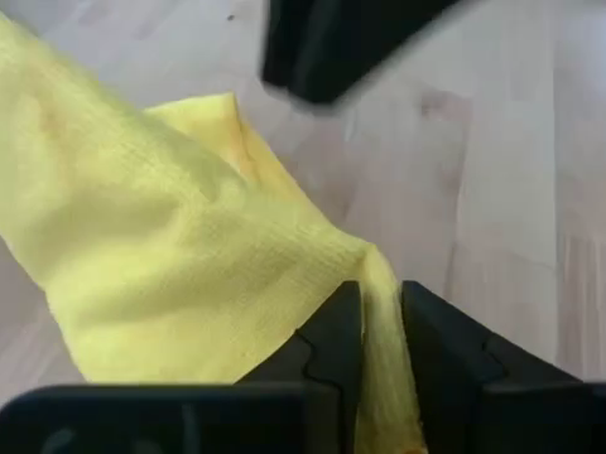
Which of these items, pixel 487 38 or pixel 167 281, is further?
pixel 487 38

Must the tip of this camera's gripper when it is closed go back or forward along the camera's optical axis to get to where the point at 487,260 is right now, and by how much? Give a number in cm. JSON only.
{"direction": "forward", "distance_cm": 6.0}

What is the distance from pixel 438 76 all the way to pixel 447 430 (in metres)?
0.215

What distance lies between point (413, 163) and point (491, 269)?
6.4 cm

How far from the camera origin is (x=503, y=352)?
0.063 m

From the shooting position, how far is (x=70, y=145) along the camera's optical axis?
0.125m

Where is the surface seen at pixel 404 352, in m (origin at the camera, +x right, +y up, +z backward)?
(0.023, -0.028, -0.090)

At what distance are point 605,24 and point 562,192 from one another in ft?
0.607

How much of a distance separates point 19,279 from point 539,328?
0.198m

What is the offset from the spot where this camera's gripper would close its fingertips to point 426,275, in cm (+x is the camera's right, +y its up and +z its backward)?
(2.9, 0.0, -5.6)

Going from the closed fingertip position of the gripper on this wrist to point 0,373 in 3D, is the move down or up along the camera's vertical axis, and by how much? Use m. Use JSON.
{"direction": "down", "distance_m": 0.027}

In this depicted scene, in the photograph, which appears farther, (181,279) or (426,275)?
(426,275)

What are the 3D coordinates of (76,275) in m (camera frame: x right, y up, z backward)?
(-0.067, -0.015, -0.128)

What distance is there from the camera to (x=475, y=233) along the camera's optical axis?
6.92 inches

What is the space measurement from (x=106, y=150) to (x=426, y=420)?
0.109m

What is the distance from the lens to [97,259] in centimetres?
12.7

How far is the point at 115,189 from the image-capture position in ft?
0.393

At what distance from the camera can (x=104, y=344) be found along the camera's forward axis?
123 millimetres

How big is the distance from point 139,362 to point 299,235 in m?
0.058

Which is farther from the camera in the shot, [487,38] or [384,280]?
[487,38]

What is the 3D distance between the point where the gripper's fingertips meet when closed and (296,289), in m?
0.024

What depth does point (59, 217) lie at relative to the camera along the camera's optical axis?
0.126m

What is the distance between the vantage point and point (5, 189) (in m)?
0.131

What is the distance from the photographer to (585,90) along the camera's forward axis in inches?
9.30

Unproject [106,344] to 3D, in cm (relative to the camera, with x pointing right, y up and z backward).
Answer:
(-5.6, -3.4, -12.3)

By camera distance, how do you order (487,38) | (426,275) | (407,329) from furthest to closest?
(487,38), (426,275), (407,329)

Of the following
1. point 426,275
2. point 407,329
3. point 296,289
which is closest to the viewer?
point 407,329
